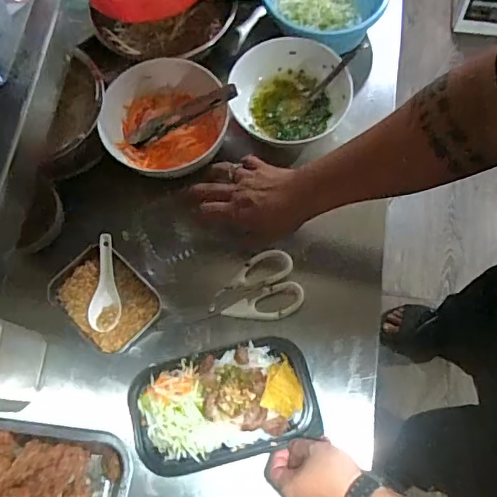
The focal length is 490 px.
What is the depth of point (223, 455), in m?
0.586
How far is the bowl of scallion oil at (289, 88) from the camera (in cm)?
72.4
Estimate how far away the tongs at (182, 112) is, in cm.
69.1
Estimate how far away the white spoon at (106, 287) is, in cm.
65.6
